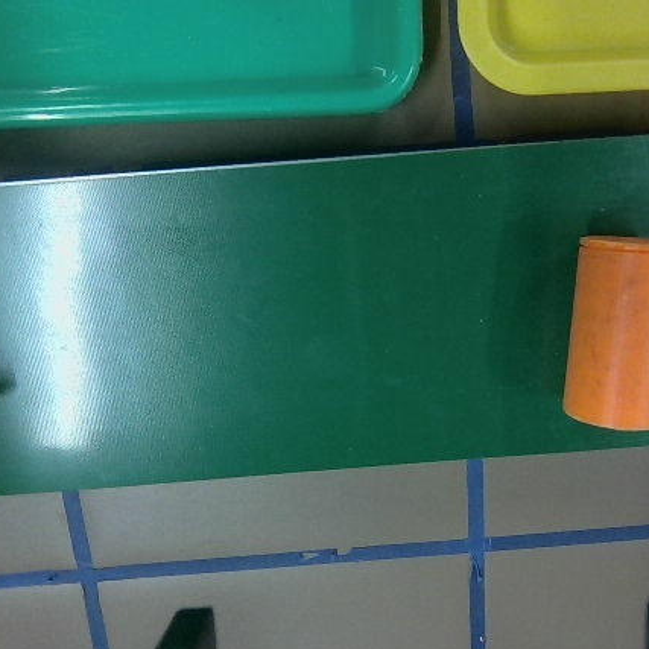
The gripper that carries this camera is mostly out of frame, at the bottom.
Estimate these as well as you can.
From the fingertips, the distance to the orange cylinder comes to 19.5 centimetres.
